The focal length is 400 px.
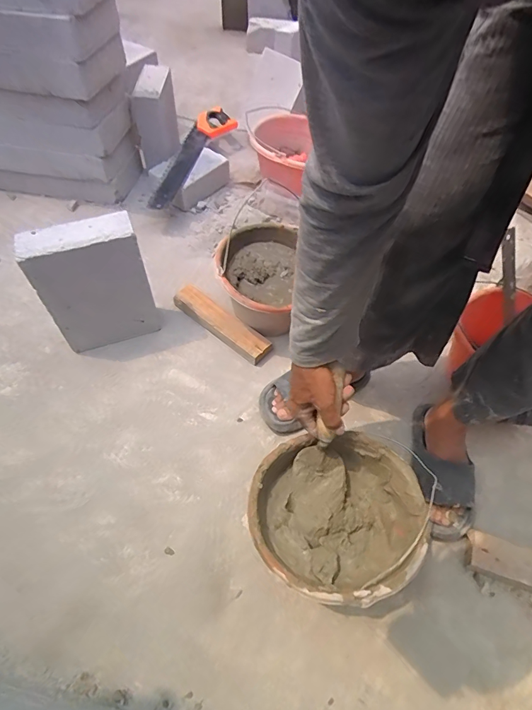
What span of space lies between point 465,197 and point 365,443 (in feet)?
1.23

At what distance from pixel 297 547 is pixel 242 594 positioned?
0.479 ft

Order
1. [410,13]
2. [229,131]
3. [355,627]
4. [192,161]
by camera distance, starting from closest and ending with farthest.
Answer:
1. [410,13]
2. [355,627]
3. [192,161]
4. [229,131]

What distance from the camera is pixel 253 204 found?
44.20 inches

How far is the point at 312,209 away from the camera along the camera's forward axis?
0.35 m

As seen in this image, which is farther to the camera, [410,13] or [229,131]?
[229,131]

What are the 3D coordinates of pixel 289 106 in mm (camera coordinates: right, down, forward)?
(69, -732, 1176)

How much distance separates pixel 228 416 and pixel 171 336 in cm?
24.8

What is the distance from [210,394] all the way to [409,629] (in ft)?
1.73

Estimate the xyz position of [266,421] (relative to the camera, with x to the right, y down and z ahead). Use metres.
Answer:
(0.000, 0.131, 0.784)

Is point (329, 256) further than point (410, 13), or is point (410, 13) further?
point (329, 256)

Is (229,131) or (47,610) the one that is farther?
(229,131)

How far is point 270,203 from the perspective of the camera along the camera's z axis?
112.2 centimetres

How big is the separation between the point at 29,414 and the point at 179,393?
12.24 inches

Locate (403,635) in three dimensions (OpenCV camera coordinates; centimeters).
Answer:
(21.3, 43.3, 61.8)

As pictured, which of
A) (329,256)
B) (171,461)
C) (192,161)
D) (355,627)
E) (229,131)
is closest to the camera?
(329,256)

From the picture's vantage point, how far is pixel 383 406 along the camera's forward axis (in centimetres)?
84.2

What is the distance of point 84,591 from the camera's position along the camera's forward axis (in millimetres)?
640

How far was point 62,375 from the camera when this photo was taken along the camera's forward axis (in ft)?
2.80

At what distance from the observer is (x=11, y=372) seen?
34.52 inches

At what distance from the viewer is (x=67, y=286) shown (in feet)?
2.39

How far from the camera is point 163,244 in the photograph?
1.08 metres

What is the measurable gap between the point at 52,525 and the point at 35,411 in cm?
24.2
